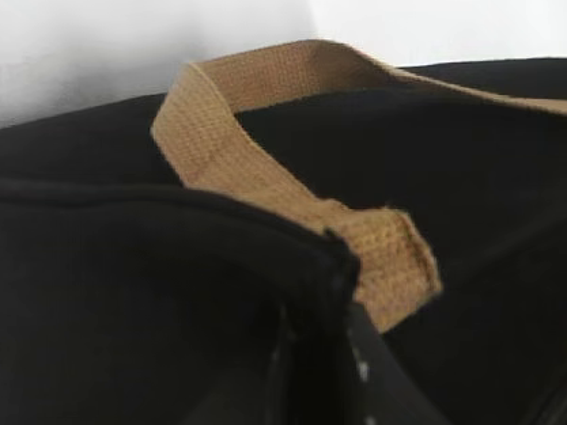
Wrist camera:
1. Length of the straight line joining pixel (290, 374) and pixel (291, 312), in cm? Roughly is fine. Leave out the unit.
1
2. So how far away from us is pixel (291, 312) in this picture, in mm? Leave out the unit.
99
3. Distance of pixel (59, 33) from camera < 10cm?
nope
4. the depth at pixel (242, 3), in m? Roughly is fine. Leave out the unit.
0.28
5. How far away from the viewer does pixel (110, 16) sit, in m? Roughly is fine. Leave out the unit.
0.24
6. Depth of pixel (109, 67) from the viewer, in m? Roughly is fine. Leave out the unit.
0.24
